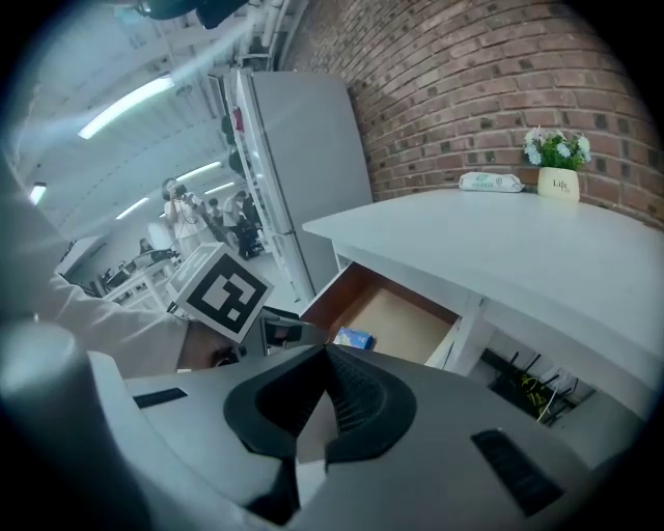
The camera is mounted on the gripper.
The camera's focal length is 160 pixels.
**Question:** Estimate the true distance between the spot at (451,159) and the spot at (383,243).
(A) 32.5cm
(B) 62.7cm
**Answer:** B

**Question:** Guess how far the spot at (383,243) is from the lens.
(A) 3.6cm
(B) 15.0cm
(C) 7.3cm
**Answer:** B

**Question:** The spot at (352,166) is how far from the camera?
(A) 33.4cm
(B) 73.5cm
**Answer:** B

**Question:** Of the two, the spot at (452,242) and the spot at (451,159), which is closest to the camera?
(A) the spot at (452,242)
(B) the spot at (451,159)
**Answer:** A

